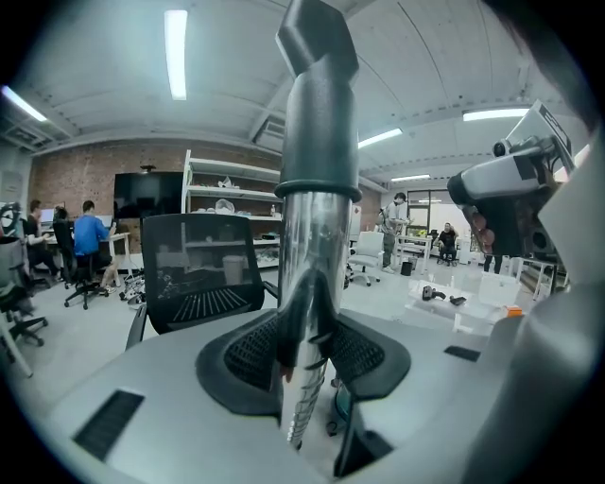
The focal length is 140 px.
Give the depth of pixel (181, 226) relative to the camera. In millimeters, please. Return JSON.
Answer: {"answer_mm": 530}
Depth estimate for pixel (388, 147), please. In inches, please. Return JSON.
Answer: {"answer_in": 121.6}
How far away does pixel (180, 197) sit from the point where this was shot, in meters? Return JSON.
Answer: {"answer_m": 1.921}
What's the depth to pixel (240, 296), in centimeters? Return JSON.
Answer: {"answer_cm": 62.3}
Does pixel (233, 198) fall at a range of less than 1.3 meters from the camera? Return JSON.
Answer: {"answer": false}
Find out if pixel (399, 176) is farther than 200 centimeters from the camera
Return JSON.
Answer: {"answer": true}
